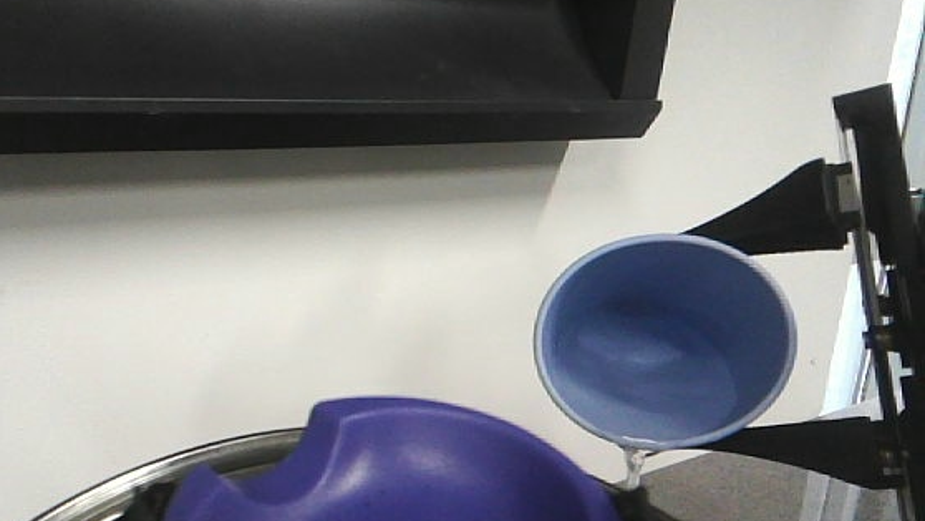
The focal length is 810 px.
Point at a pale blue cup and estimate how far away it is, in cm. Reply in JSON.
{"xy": [665, 334], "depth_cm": 32.9}
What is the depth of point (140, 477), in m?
0.187
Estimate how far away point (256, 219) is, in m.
0.460
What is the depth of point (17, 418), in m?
0.421
